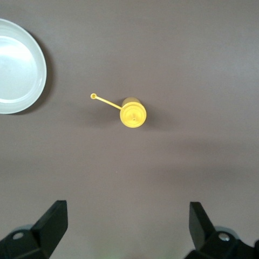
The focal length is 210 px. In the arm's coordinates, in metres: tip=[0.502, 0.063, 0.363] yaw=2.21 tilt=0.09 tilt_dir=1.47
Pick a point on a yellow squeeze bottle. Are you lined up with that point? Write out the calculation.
Yellow squeeze bottle: at (133, 114)
Where the gripper would land: (127, 128)
Error right in the picture ≈ 0.010 m
Error up in the picture ≈ 0.051 m
Picture right, in the arm's axes = (cos(yaw), sin(yaw)) = (cos(2.21), sin(2.21)) = (-0.597, 0.803)
Picture up, in the arm's axes = (-sin(yaw), cos(yaw)) = (-0.803, -0.597)
Move = error right * picture right + error up * picture up = 0.010 * (-0.597, 0.803) + 0.051 * (-0.803, -0.597) = (-0.047, -0.022) m
New position = tip + move = (0.502, 0.063) + (-0.047, -0.022) = (0.455, 0.041) m
Distance to move = sqrt((-0.047)^2 + (-0.022)^2) = 0.052 m
Lined up (within 0.02 m)? 0.052 >= 0.02, so no
